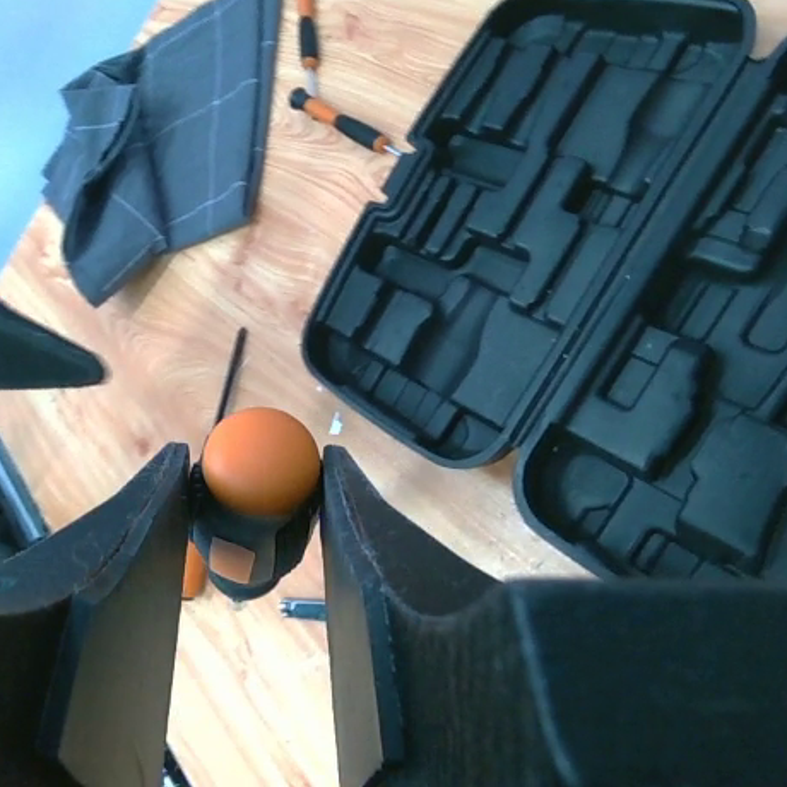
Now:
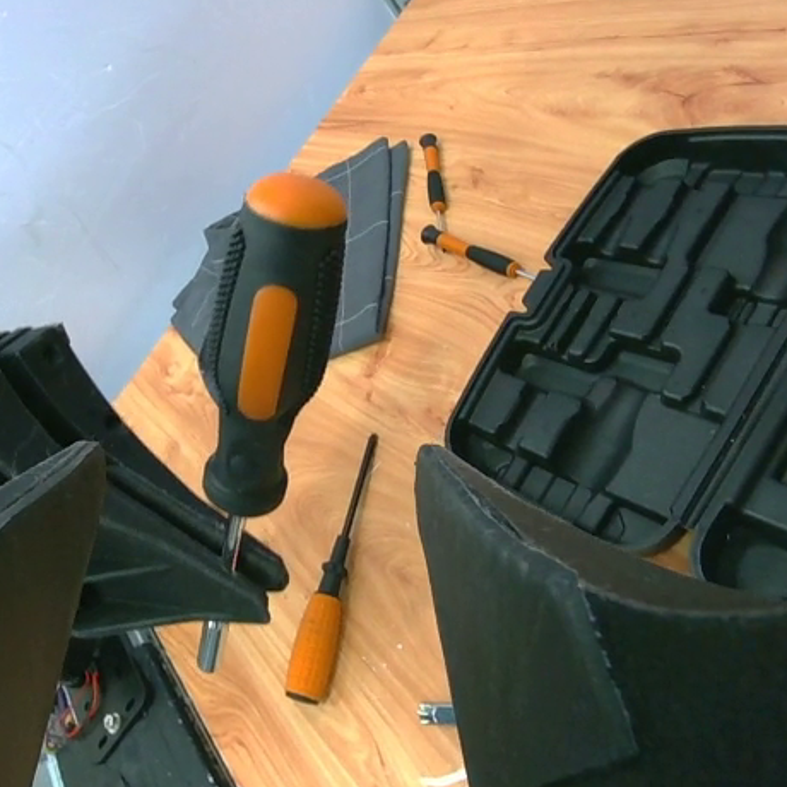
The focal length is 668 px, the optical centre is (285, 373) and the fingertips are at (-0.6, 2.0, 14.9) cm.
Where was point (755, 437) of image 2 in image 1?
[585, 353]
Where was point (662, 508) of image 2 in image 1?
[499, 420]
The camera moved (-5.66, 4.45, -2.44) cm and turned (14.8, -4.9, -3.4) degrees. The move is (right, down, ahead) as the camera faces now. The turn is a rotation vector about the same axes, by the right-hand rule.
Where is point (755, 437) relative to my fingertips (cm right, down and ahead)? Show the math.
In image 1: (585, 353)
Lens distortion: small
Corrected for the turn = (585, 353) rotated by (-14.8, 4.9, 3.4) degrees = (663, 553)
Disparity in y = 553 − 437 = 116 px
Pixels from centre = 553 − 373 = 180 px
Depth = (focal length × move down − pixels from centre × move ahead) ÷ disparity = (668 × 4.45 − 180 × (-2.44)) ÷ 116 = (2972.6 − (-439.2)) ÷ 116 = 3411.8 ÷ 116 = 29.4 cm
Right of the camera ≈ 21.0 cm
Down from the camera ≈ 2.8 cm
Offset = (right, down, depth) − fingertips = (21.0, 2.8, 29.4) − (-0.6, 2.0, 14.9) = (21.6, 0.8, 14.5) cm
Between the fingers? no
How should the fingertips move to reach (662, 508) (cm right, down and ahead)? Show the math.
In image 1: (499, 420)
Lens distortion: small
Corrected for the turn = (499, 420) rotated by (-14.8, 4.9, 3.4) degrees = (570, 621)
Disparity in y = 621 − 508 = 113 px
Pixels from centre = 621 − 373 = 248 px
Depth = (focal length × move down − pixels from centre × move ahead) ÷ disparity = (668 × 4.45 − 248 × (-2.44)) ÷ 113 = (2972.6 − (-605.12)) ÷ 113 = 3577.72 ÷ 113 = 31.7 cm
Right of the camera ≈ 18.1 cm
Down from the camera ≈ 6.5 cm
Offset = (right, down, depth) − fingertips = (18.1, 6.5, 31.7) − (-0.6, 2.0, 14.9) = (18.7, 4.5, 16.8) cm
Between the fingers? no
